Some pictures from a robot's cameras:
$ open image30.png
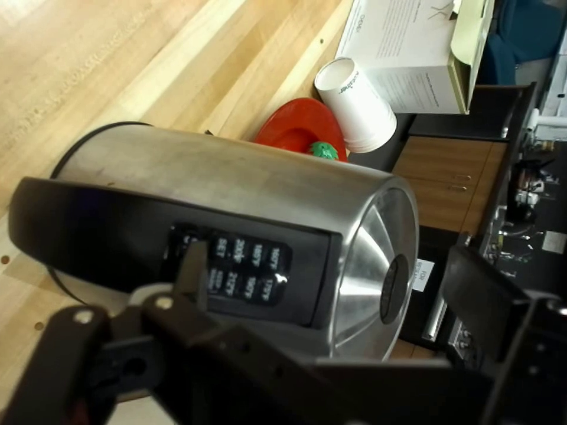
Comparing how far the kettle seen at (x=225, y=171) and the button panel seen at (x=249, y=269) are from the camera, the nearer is the button panel.
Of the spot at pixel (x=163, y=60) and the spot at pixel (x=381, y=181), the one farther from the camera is the spot at pixel (x=163, y=60).
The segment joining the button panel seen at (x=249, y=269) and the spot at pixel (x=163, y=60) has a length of 26.3 cm.
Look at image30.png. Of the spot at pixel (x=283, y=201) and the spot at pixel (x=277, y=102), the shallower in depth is the spot at pixel (x=283, y=201).
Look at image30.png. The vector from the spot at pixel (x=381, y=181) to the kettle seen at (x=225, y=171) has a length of 8.3 cm.
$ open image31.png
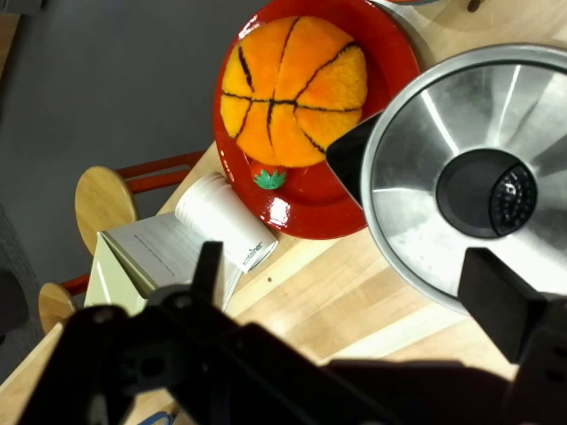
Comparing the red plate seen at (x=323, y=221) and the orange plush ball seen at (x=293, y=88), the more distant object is the red plate.
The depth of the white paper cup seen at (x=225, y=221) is 50.9 cm.
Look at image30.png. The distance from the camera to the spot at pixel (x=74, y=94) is 30.1 cm.
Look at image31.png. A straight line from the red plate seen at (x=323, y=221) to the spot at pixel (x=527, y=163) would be 31.2 cm long.
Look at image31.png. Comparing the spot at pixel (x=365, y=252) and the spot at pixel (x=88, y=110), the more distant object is the spot at pixel (x=88, y=110).
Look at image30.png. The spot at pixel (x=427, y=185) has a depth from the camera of 376.2 cm.
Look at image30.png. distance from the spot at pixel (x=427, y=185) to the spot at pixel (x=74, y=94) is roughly 371.9 cm
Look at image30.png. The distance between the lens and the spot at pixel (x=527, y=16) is 473.0 cm.
